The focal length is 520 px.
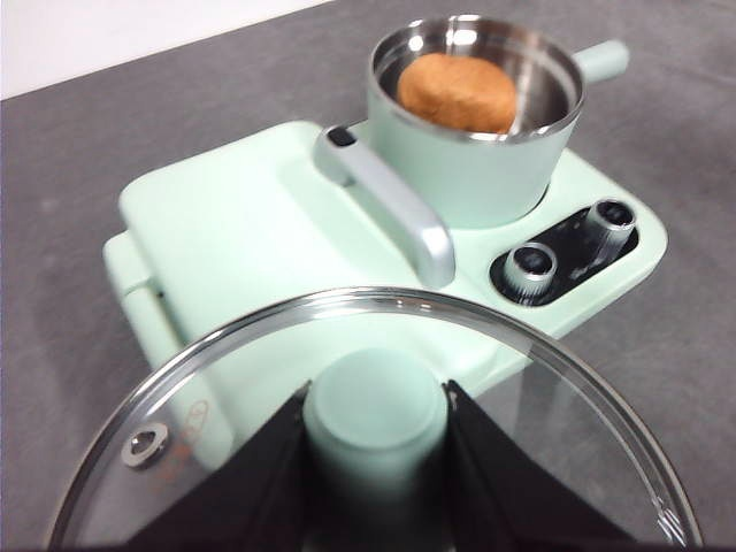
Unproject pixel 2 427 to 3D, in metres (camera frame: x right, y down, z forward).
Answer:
(-0.252, 0.102, 0.353)

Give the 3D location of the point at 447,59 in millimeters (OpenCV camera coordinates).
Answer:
(53, -163, 392)

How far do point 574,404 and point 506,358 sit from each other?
27 millimetres

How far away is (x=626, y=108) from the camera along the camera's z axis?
23.53 inches

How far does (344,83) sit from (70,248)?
13.52 inches

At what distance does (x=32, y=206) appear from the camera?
18.97 inches

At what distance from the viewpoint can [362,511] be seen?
0.331ft

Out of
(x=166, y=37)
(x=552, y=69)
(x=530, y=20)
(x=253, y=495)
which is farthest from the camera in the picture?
(x=530, y=20)

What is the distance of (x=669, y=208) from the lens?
50.0 cm

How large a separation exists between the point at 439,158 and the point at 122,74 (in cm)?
46.1

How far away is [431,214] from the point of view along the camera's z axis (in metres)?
0.313

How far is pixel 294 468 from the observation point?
0.089 meters

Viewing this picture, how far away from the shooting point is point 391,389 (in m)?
0.106

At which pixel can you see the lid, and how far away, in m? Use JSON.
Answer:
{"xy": [381, 426], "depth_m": 0.098}

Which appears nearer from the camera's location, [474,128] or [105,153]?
[474,128]

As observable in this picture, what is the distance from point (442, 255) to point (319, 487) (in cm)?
21.8

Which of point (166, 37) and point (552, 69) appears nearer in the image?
point (552, 69)

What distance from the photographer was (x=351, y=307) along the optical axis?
7.33 inches
